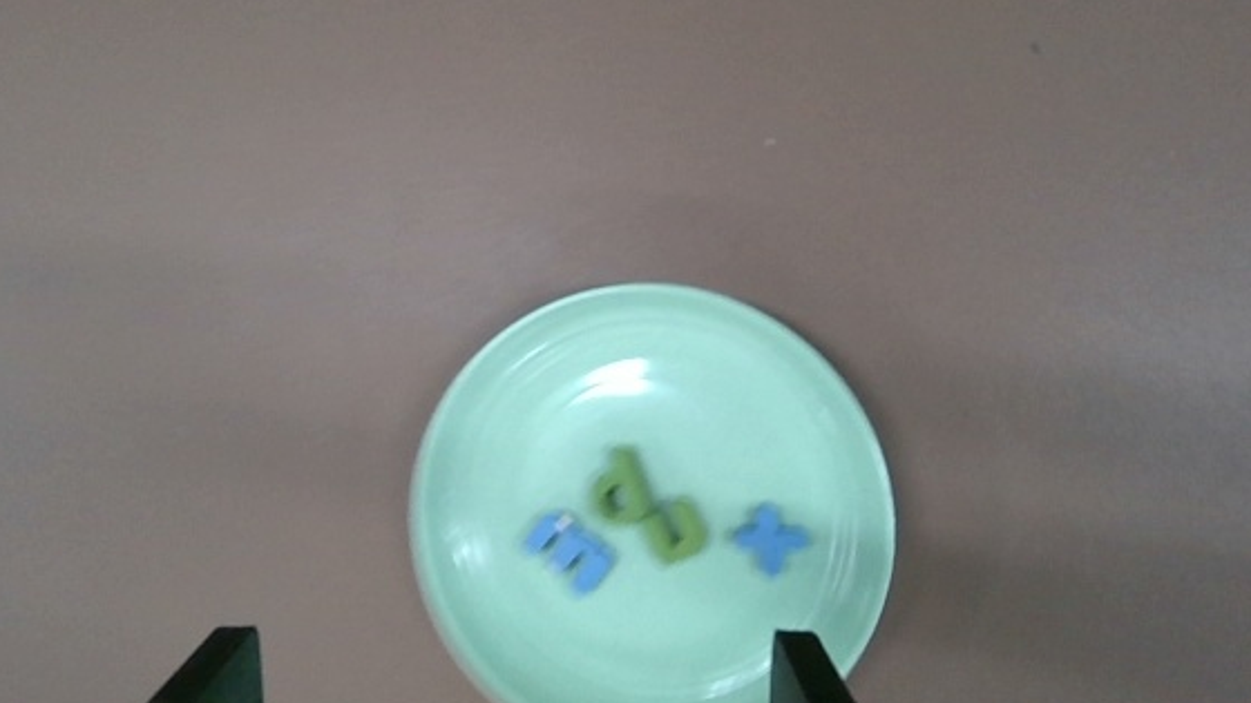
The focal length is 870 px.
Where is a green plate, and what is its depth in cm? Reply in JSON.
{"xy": [640, 670], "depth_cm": 37.7}
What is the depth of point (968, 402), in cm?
35.5
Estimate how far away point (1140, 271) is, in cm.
34.1
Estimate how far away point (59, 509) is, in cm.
44.6
